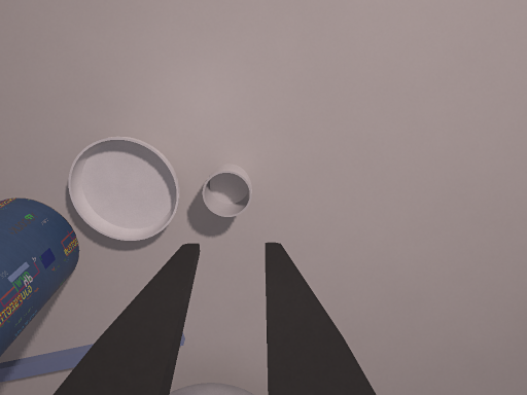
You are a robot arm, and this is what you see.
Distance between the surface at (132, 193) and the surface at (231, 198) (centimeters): 7.0 cm
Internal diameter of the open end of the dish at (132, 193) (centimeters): 7.1 cm
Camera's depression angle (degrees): 70°
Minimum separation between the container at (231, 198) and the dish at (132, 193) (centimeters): 1.8 cm
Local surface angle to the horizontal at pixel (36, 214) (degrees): 90°
